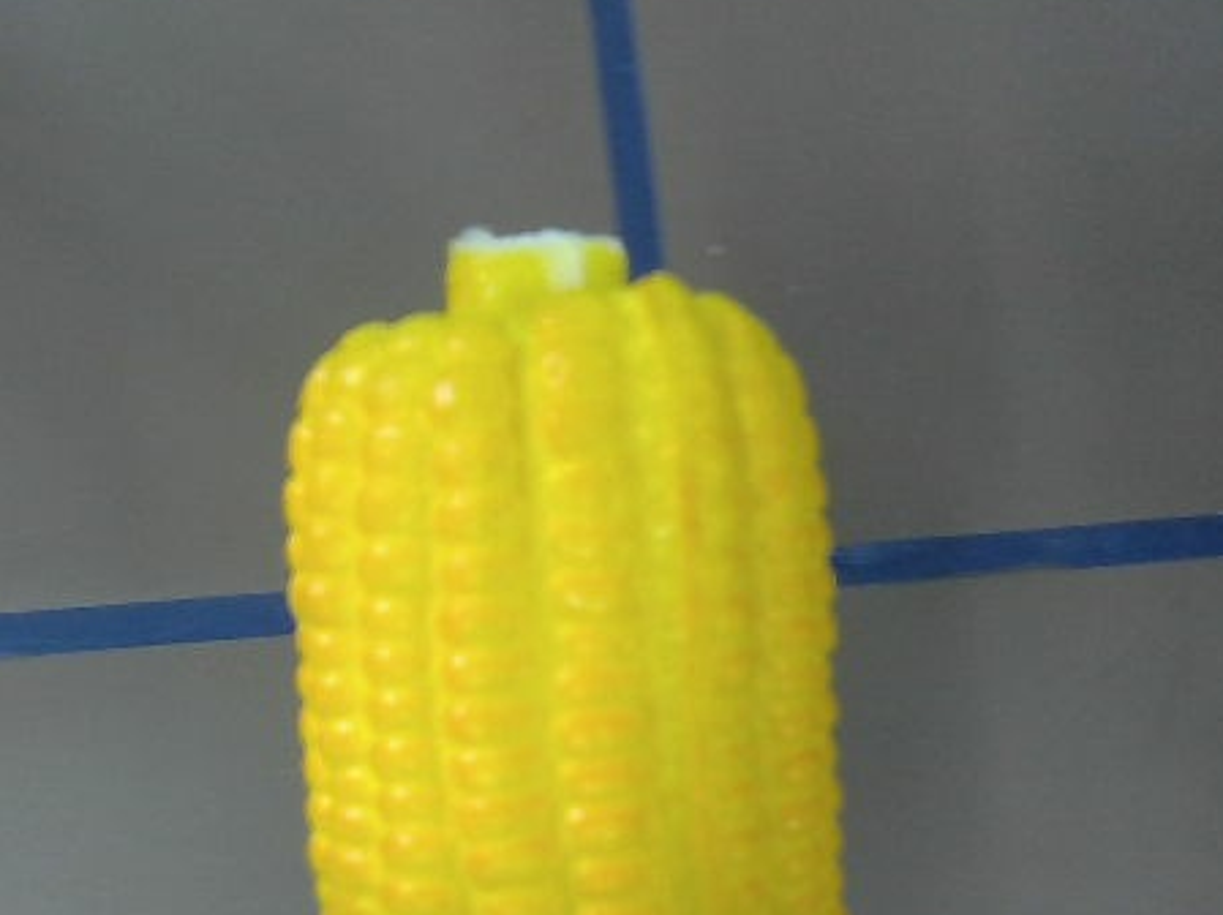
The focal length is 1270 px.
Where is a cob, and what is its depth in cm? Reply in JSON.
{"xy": [559, 499], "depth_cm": 10.4}
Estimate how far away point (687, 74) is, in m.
0.291
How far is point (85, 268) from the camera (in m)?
0.286
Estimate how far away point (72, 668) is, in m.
0.283
